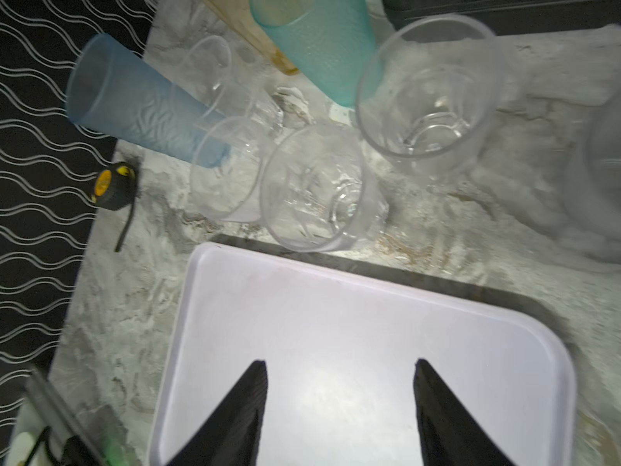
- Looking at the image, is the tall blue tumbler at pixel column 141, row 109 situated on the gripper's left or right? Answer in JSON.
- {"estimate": "left"}
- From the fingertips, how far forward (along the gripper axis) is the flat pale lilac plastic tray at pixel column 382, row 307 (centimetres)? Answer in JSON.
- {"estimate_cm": 11.2}
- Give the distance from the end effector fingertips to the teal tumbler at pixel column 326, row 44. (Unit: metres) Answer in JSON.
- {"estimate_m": 0.206}
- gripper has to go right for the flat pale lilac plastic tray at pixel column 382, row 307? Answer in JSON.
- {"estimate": true}
